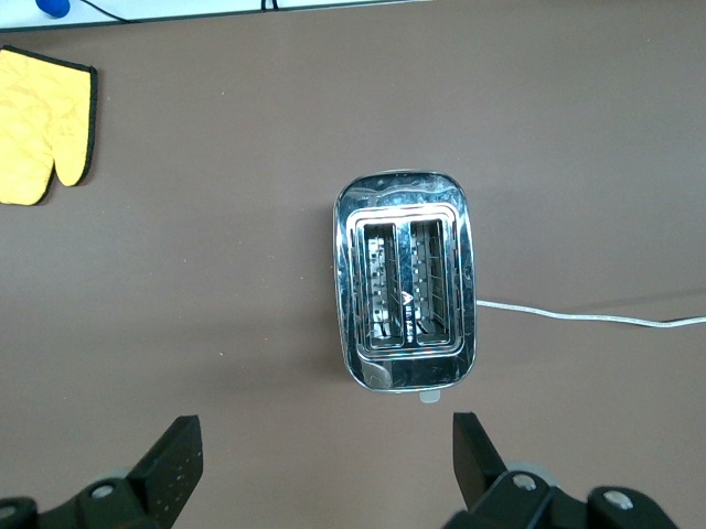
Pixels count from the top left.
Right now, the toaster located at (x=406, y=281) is 31.9 centimetres from the gripper tips.
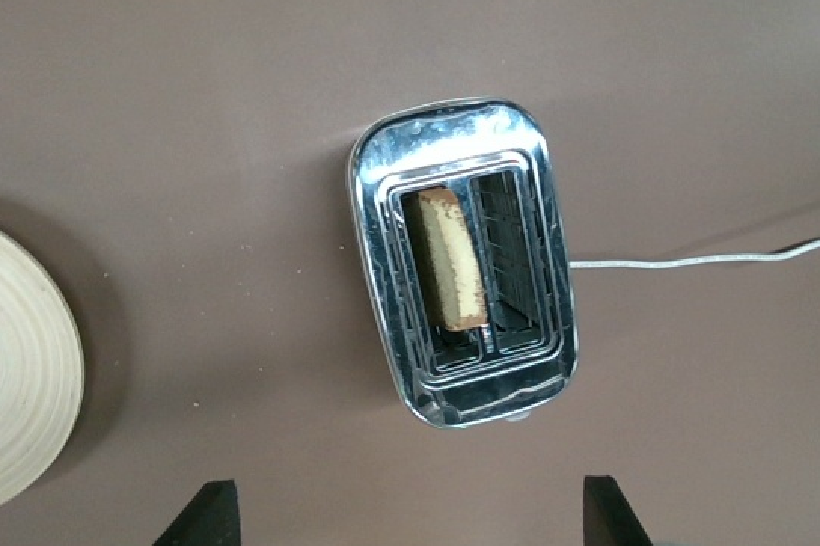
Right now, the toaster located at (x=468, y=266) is 24.1 centimetres from the gripper tips.
